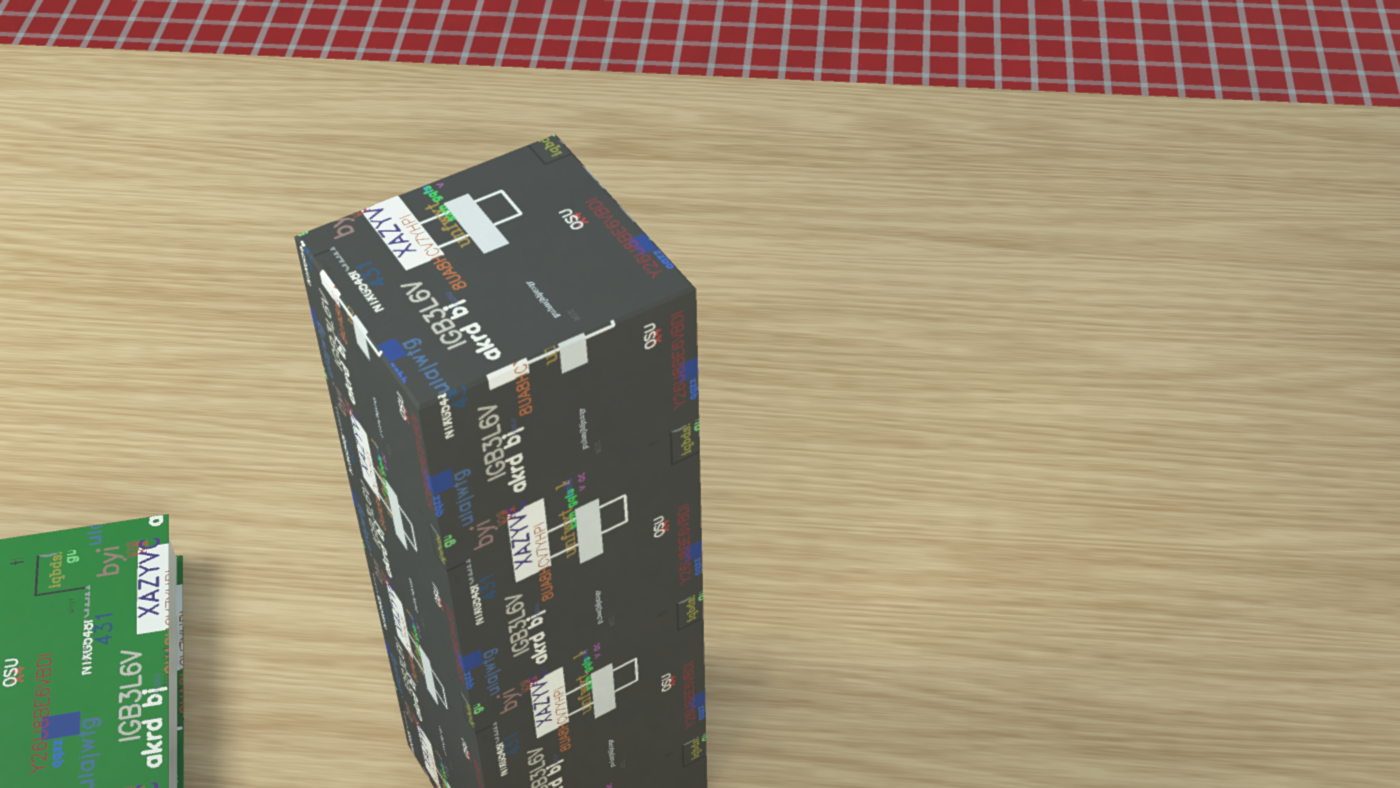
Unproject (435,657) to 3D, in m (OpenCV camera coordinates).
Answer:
(-0.072, 0.072, 0.528)

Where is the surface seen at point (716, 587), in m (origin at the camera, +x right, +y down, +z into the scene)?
(0.006, 0.068, 0.674)

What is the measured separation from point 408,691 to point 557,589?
0.110 meters

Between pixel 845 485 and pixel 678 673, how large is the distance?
16.5 centimetres

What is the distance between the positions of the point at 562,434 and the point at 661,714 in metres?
0.138

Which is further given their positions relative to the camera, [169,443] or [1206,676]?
[169,443]

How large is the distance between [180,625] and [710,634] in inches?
7.21

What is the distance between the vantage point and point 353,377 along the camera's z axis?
0.474 m

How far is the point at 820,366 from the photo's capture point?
748 millimetres

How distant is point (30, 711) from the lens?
0.614 m

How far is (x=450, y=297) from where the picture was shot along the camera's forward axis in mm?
452

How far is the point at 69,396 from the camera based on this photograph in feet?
2.437

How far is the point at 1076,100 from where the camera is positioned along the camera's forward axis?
860 mm

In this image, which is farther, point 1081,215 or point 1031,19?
point 1031,19

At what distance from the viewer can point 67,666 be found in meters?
0.626

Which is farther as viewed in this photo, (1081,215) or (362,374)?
(1081,215)

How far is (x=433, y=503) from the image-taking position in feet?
1.486
